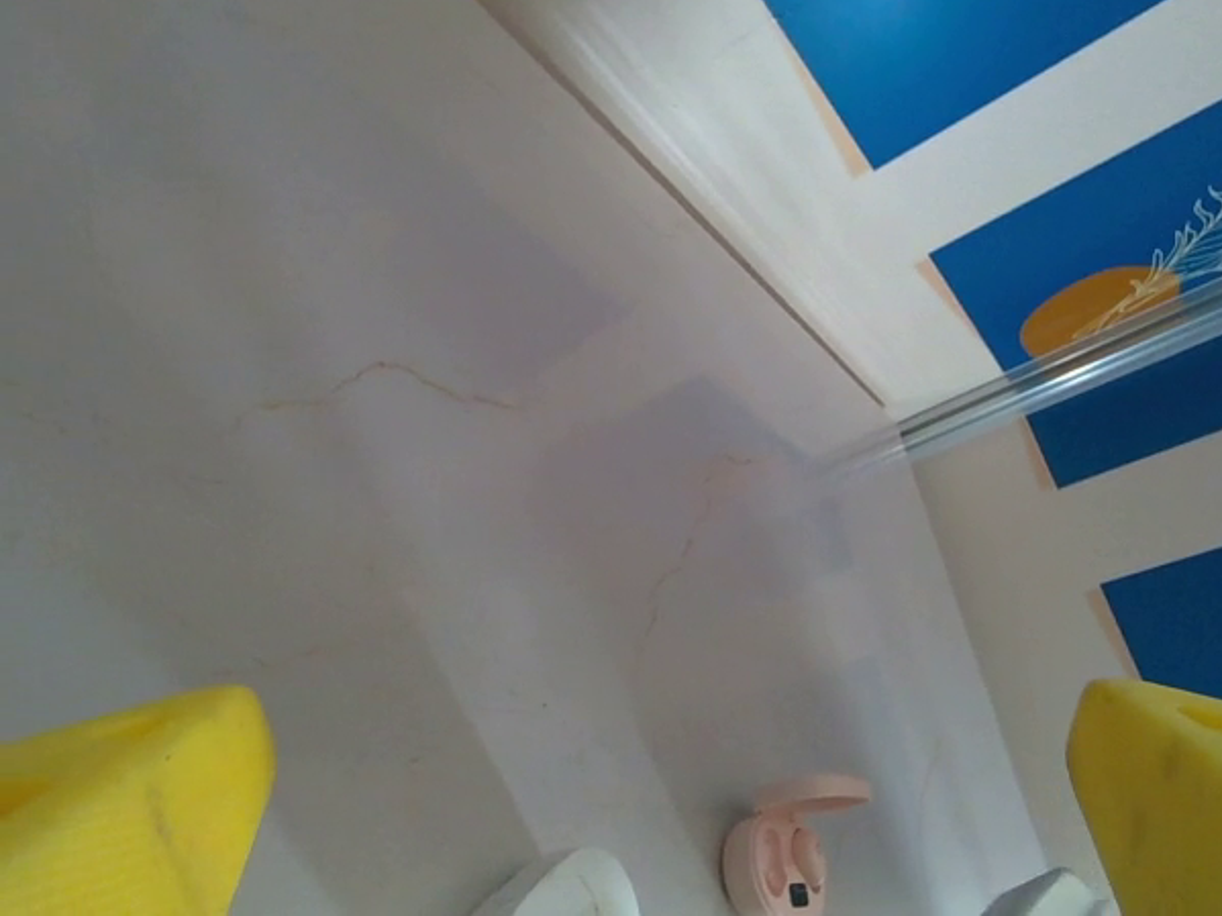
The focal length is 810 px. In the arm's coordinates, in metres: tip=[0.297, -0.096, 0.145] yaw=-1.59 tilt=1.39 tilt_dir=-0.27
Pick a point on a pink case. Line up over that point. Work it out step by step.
Pink case: at (792, 855)
Spot straight below the gripper: below the image
Gap right in the image ≈ 0.242 m
Gap up in the image ≈ 0.074 m
Image right, in the arm's axes = (cos(yaw), sin(yaw)) = (cos(-1.59), sin(-1.59)) = (-0.019, -1.000)
Image up, in the arm's axes = (-sin(yaw), cos(yaw)) = (1.000, -0.019)
Move = gap right × image right + gap up × image up = 0.242 × (-0.019, -1.000) + 0.074 × (1.000, -0.019) = (0.069, -0.243) m
New position = tip + move = (0.297, -0.096) + (0.069, -0.243) = (0.366, -0.339) m
Length of the move = √(0.069² + (-0.243)²) = 0.253 m
Lined up to begin with (within 0.02 m)? 0.253 ≥ 0.02, so no
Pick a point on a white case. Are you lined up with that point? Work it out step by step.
White case: at (562, 886)
Spot straight below the gripper: below the image
Gap right in the image ≈ 0.099 m
Gap up in the image ≈ 0.026 m
Image right, in the arm's axes = (cos(yaw), sin(yaw)) = (cos(-1.59), sin(-1.59)) = (-0.019, -1.000)
Image up, in the arm's axes = (-sin(yaw), cos(yaw)) = (1.000, -0.019)
Move = gap right × image right + gap up × image up = 0.099 × (-0.019, -1.000) + 0.026 × (1.000, -0.019) = (0.024, -0.099) m
New position = tip + move = (0.297, -0.096) + (0.024, -0.099) = (0.321, -0.195) m
Length of the move = √(0.024² + (-0.099)²) = 0.102 m
Lined up (within 0.02 m)? 0.102 ≥ 0.02, so no
